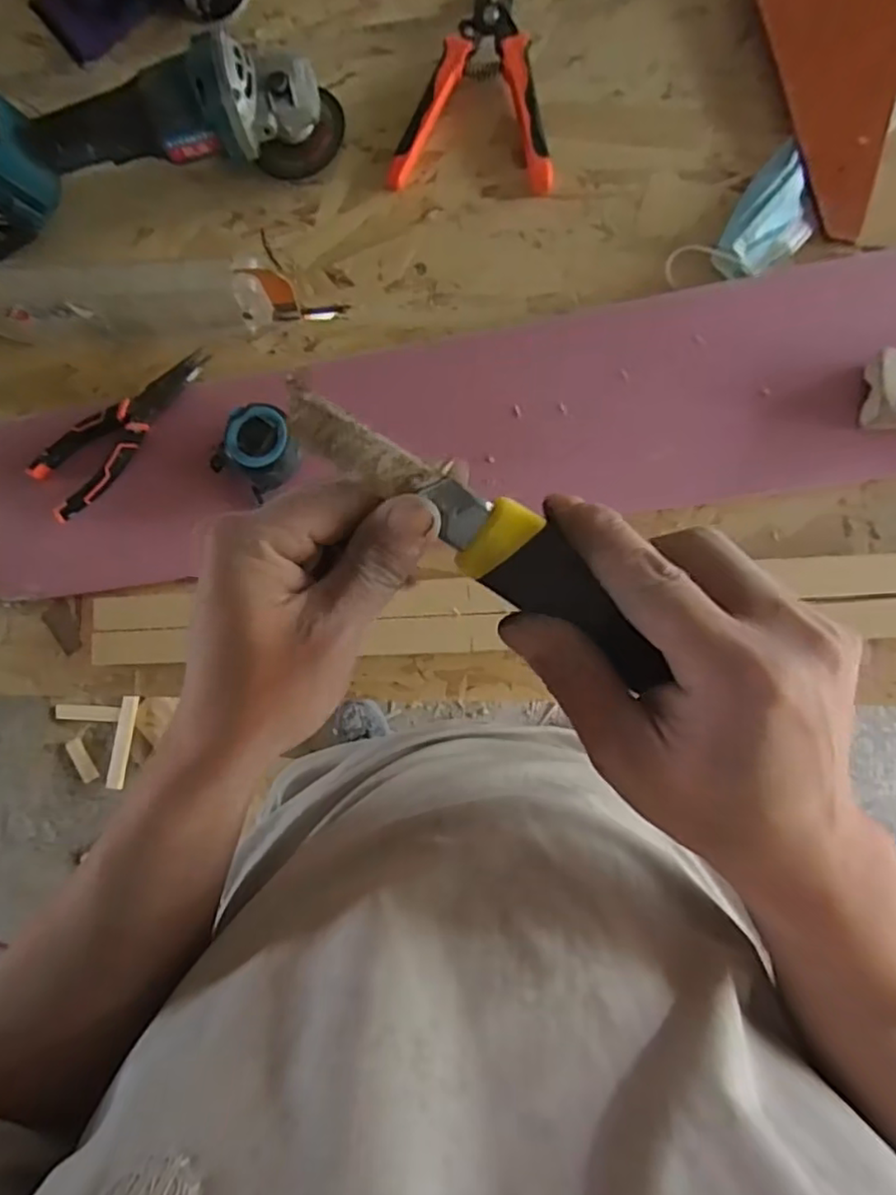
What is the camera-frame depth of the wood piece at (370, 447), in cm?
21.1
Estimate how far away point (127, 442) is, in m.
0.547
